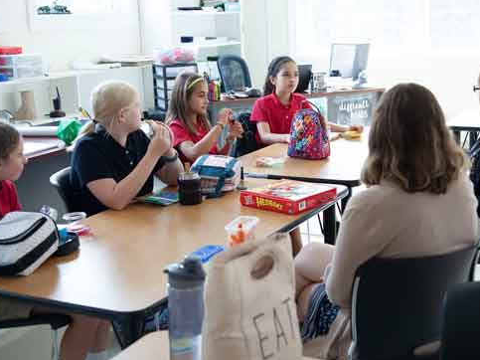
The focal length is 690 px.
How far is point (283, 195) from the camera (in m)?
2.660
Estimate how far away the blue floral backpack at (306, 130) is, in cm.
357.0
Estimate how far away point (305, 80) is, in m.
5.680
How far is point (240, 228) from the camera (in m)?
2.276
